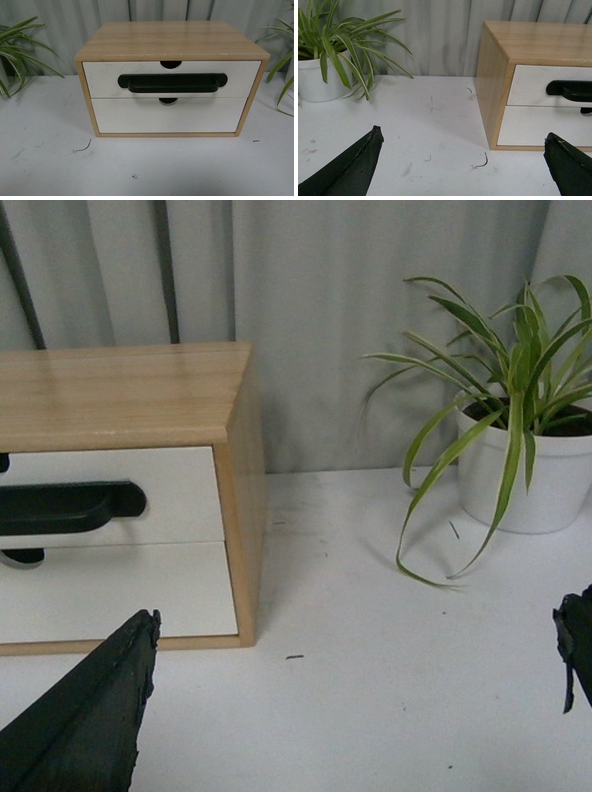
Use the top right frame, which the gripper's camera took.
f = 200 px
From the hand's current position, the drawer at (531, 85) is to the right.
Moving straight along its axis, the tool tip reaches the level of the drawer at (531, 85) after 220 mm.
